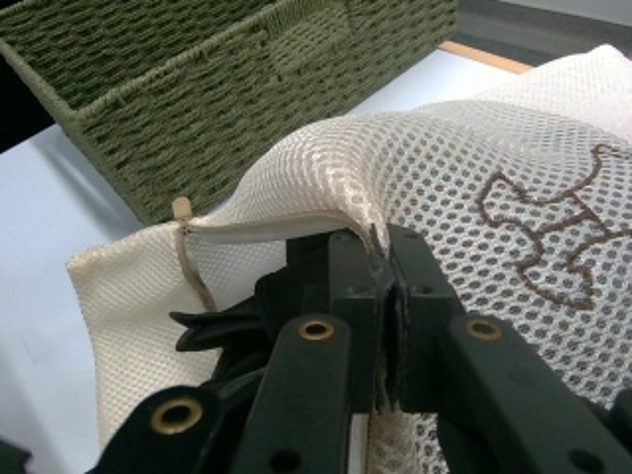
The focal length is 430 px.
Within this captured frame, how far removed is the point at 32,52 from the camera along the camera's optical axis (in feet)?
1.422

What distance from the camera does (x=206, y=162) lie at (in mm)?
337

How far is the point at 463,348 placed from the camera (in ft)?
0.213

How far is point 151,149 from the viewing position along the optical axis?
0.989ft

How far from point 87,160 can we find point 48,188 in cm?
4.5

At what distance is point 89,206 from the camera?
0.402 metres

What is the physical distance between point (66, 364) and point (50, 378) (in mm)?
12

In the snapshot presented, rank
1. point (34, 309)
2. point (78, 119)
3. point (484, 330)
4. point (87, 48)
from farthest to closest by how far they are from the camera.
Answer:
point (87, 48), point (34, 309), point (78, 119), point (484, 330)

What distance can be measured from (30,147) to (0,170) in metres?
0.038

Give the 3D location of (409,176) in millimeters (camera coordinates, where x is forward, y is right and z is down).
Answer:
(144, 32, -20)

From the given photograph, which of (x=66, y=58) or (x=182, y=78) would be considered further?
(x=66, y=58)

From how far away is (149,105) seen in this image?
28.5cm

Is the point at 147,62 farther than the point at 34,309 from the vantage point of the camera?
Yes

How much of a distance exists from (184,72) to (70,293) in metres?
0.191

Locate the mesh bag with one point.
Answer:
[532,139]

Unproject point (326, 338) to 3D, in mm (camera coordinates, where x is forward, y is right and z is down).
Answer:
(68, 2, 16)

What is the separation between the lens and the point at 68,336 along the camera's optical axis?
31.5 cm

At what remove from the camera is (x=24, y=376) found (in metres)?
0.302
